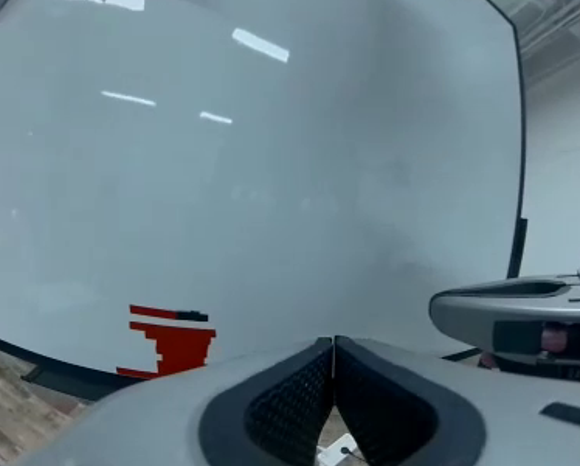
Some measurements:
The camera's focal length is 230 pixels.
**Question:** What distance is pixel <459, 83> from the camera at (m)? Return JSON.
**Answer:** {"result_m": 0.309}

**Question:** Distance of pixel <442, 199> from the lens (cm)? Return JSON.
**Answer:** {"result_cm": 32.7}

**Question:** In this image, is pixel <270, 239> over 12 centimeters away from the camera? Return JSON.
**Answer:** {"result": true}

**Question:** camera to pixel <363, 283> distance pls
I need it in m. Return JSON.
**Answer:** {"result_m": 0.313}

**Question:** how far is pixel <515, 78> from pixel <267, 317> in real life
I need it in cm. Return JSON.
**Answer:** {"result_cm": 75.1}

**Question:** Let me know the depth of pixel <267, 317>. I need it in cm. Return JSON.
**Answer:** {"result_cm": 29.0}

